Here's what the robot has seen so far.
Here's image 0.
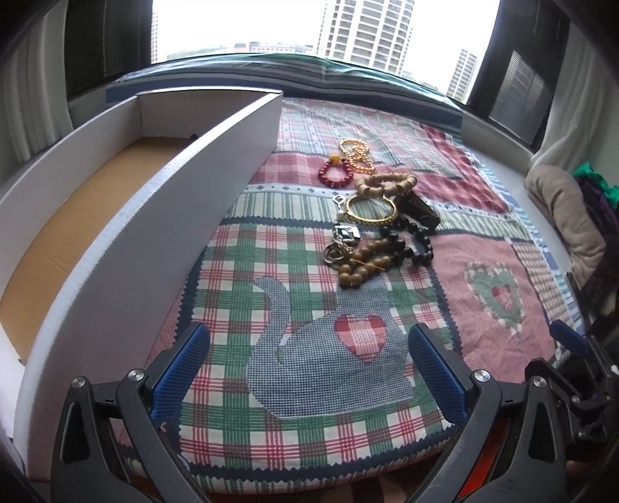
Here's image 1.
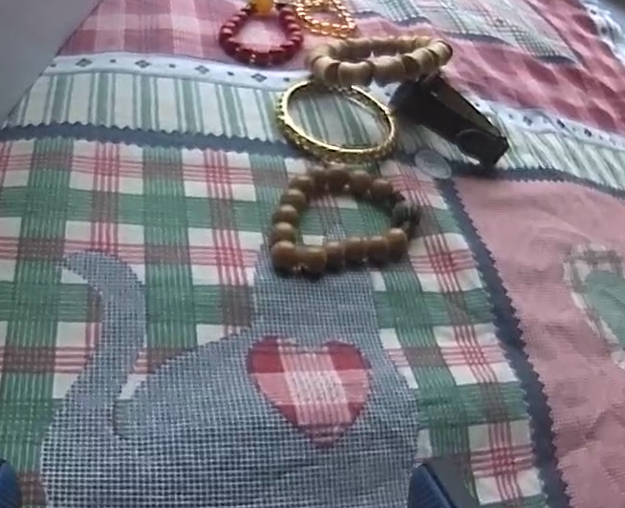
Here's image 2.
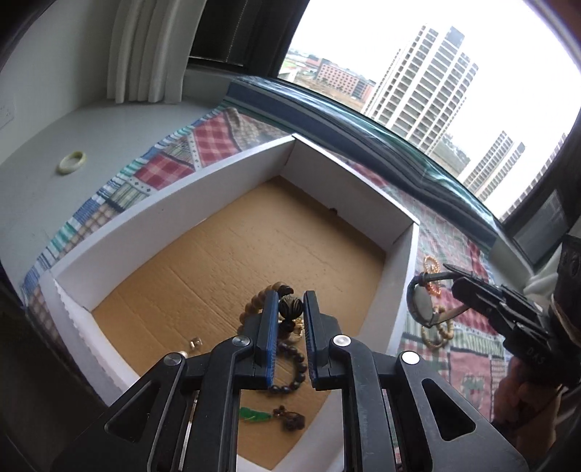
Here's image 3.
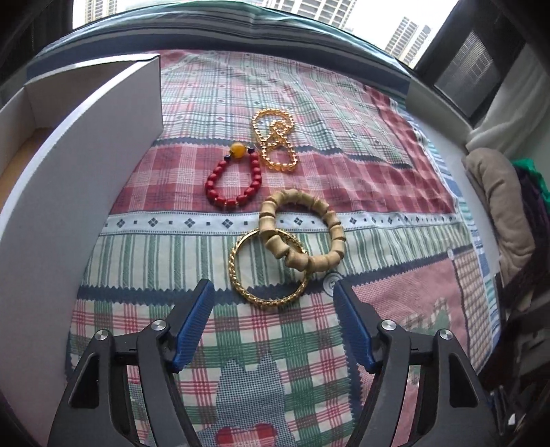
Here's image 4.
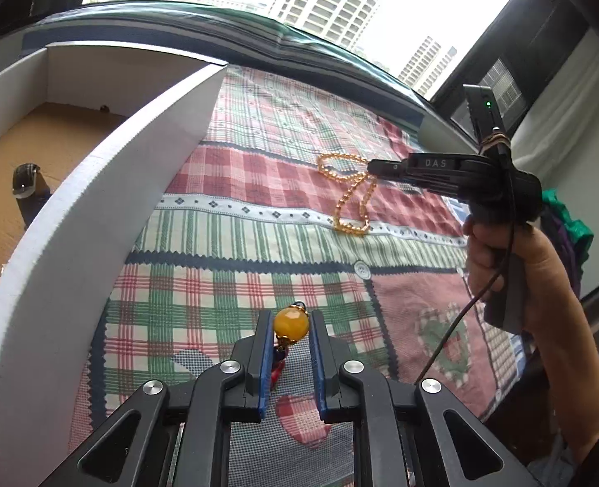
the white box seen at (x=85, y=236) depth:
9 centimeters.
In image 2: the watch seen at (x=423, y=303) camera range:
19 centimeters.
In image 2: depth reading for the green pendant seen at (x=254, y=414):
19 centimeters.
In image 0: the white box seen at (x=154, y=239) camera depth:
13 centimeters.
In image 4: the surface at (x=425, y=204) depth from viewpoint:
45 centimeters.
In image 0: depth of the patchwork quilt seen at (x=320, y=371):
16 centimeters.
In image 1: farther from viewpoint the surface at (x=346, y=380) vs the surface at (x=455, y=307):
The surface at (x=455, y=307).
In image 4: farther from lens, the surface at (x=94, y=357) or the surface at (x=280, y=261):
The surface at (x=280, y=261).
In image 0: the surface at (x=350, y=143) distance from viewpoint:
42 centimeters.
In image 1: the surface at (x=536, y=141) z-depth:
37 centimeters.
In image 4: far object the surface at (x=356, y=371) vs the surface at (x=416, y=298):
The surface at (x=416, y=298).
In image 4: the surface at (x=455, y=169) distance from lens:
15 centimeters.
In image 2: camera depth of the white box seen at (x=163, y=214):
23 centimeters.
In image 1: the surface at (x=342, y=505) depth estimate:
18 centimeters.
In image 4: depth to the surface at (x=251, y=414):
6 centimeters.
